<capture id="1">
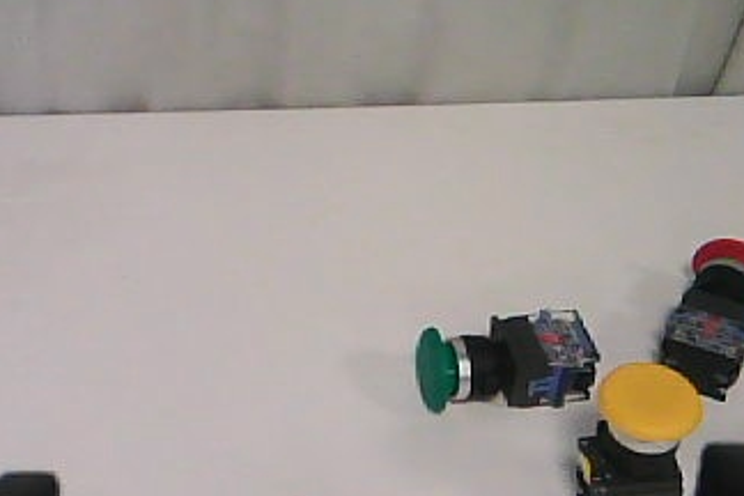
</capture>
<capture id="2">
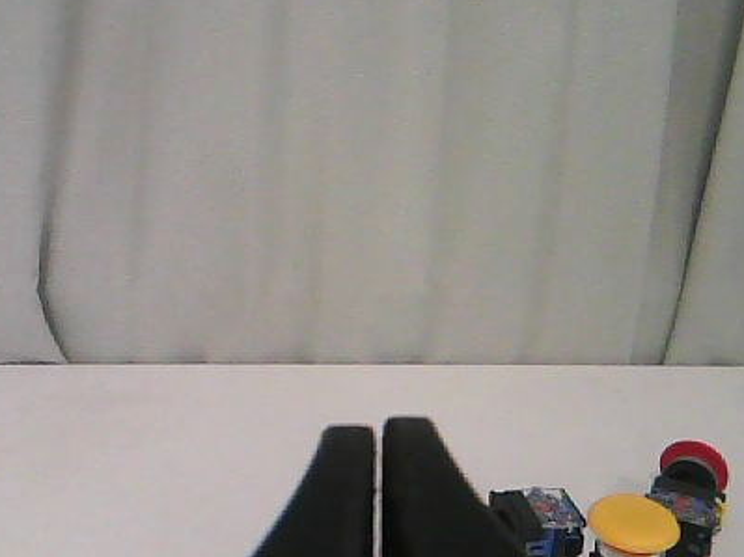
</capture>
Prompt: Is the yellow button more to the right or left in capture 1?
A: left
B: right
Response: B

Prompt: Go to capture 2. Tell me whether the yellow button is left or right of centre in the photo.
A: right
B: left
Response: A

